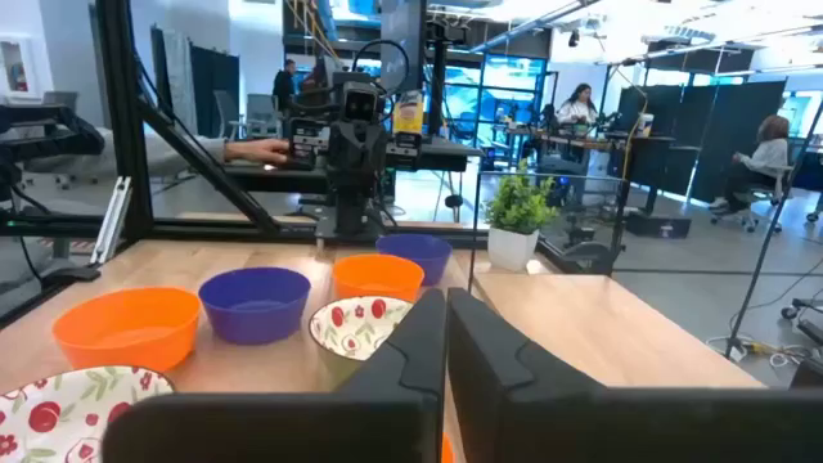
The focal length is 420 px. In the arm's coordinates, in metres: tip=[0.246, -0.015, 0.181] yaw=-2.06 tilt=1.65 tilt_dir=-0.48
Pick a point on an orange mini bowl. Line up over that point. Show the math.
Orange mini bowl: at (133, 327)
Spot straight below the gripper: below the picture
Error right in the picture: about -0.282 m
Error up in the picture: about 0.287 m
Picture right, in the arm's axes = (cos(yaw), sin(yaw)) = (cos(-2.06), sin(-2.06)) = (-0.470, -0.883)
Picture up, in the arm's axes = (-sin(yaw), cos(yaw)) = (0.883, -0.470)
Move = error right * picture right + error up * picture up = -0.282 * (-0.470, -0.883) + 0.287 * (0.883, -0.470) = (0.386, 0.114) m
Goal = tip + move = (0.246, -0.015) + (0.386, 0.114) = (0.632, 0.099) m
Length of the move = sqrt(0.386^2 + 0.114^2) = 0.402 m
Lined up before the move (within 0.02 m)? 0.402 >= 0.02, so no
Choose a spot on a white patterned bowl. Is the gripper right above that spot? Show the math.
White patterned bowl: at (58, 412)
Spot straight below the gripper: below the picture
Error right in the picture: about -0.234 m
Error up in the picture: about 0.136 m
Picture right, in the arm's axes = (cos(yaw), sin(yaw)) = (cos(-2.06), sin(-2.06)) = (-0.470, -0.883)
Picture up, in the arm's axes = (-sin(yaw), cos(yaw)) = (0.883, -0.470)
Move = error right * picture right + error up * picture up = -0.234 * (-0.470, -0.883) + 0.136 * (0.883, -0.470) = (0.230, 0.143) m
Goal = tip + move = (0.246, -0.015) + (0.230, 0.143) = (0.476, 0.128) m
Length of the move = sqrt(0.230^2 + 0.143^2) = 0.271 m
Lined up (within 0.02 m)? 0.271 >= 0.02, so no
